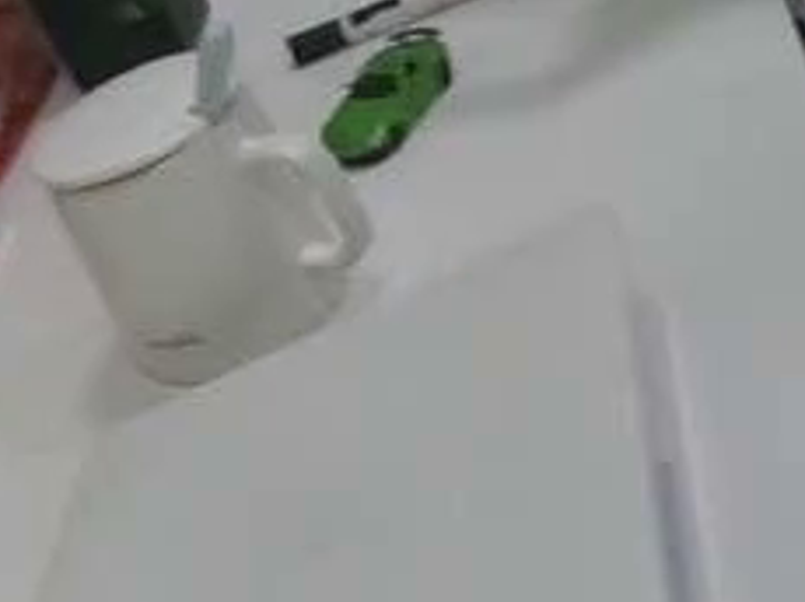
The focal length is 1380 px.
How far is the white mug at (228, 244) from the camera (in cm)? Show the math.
True span ≈ 11.8 cm
Opposite edges: (140, 67), (279, 345)
Span in pixels = √((279 - 140)² + (345 - 67)²) = 311 px
Depth = focal length · true span / span in pixels = 1380 · 11.8 / 311 = 52.4 cm
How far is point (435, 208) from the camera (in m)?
0.560
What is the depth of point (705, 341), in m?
0.438
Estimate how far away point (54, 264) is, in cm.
65.7
